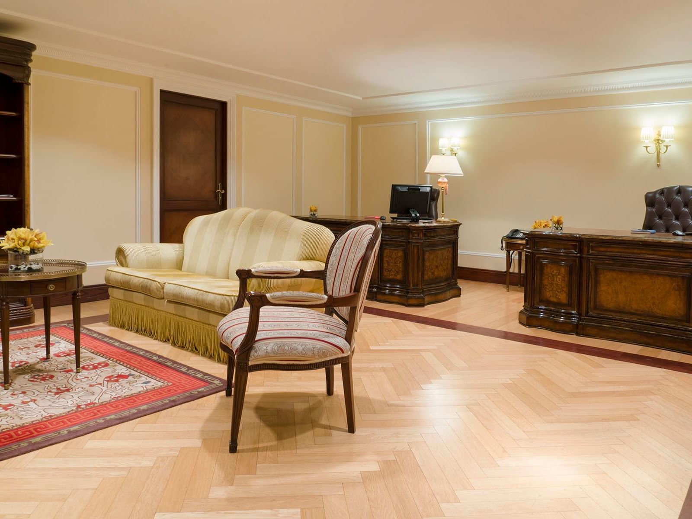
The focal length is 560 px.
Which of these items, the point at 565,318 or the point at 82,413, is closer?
the point at 82,413

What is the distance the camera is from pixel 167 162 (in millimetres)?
6703

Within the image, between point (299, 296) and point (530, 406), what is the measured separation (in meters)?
1.50

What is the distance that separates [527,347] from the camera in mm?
4348

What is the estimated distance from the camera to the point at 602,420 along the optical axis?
114 inches

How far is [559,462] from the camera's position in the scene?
2.42 metres

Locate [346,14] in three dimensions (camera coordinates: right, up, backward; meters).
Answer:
(0.01, 1.97, -4.49)

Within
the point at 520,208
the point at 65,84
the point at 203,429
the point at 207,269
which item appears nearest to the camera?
the point at 203,429

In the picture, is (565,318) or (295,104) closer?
(565,318)

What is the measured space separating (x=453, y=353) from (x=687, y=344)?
1793 millimetres

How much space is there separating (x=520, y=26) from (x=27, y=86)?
4.28 meters

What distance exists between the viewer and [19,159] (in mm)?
4969

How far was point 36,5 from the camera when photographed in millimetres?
4395

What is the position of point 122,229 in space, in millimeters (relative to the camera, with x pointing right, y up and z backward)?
(-2498, 331, -6227)

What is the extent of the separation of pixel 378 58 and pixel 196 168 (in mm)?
2698

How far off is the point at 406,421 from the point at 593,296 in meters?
2.60

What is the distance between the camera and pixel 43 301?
368 centimetres

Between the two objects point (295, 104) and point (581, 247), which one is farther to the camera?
point (295, 104)

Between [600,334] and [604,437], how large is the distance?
2.16 m

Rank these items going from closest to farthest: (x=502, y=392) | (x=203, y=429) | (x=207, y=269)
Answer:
(x=203, y=429) → (x=502, y=392) → (x=207, y=269)

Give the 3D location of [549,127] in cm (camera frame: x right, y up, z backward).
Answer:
(267, 174, -733)

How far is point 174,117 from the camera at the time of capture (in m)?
6.73

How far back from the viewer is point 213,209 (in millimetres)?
7301
